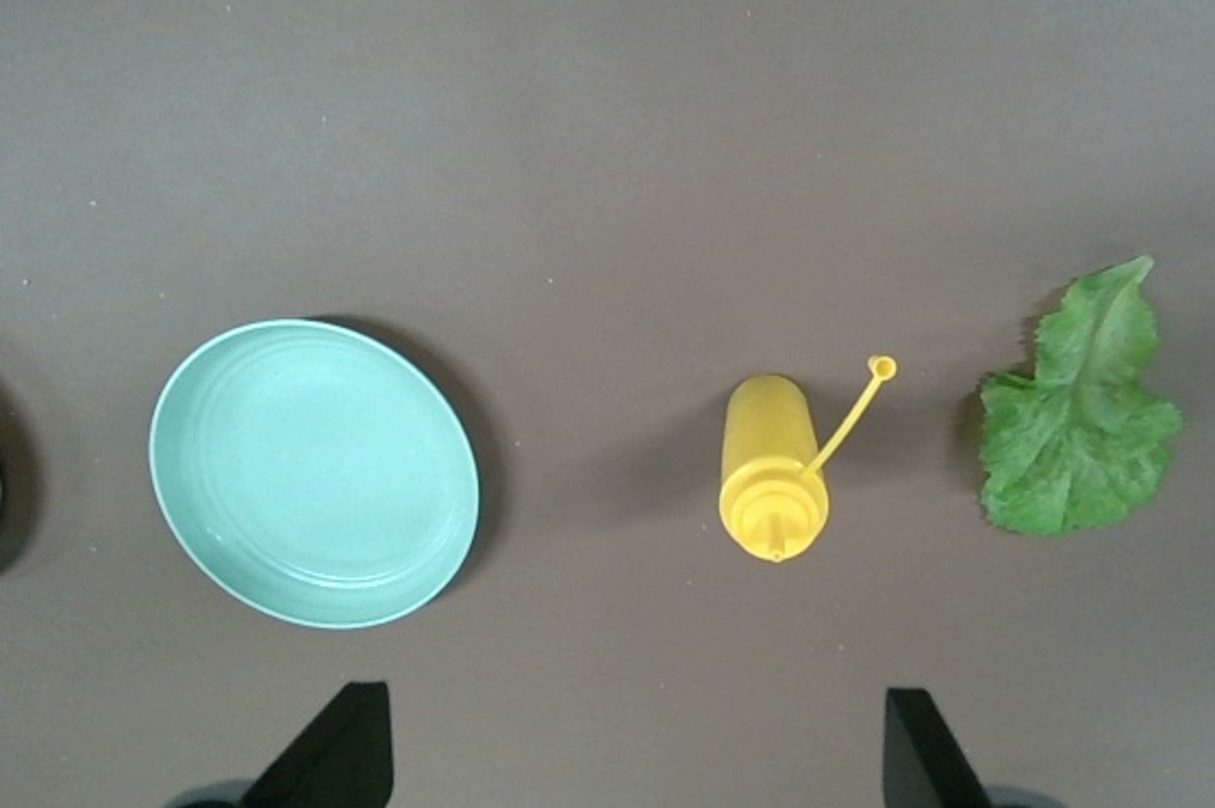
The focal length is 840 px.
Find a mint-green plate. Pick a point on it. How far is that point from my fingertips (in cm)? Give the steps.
Where the fingertips would meet: pixel (645, 707), depth ≈ 16.4 cm
Mint-green plate: pixel (311, 463), depth ≈ 51.6 cm
Forward = object depth - fingertip depth = 51.6 - 16.4 = 35.2 cm
Right of the fingertips ≈ -22.9 cm
Down from the fingertips ≈ -2.1 cm
Distance = √(forward² + right² + down²) = √(35.2² + (-22.9)² + (-2.1)²) = 42.0 cm
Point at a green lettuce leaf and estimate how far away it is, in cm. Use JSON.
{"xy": [1074, 452], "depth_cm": 48.8}
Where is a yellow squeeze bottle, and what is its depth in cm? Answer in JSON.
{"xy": [774, 500], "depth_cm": 35.5}
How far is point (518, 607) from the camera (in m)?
0.546
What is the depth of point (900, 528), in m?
0.519
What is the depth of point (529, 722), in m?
0.573
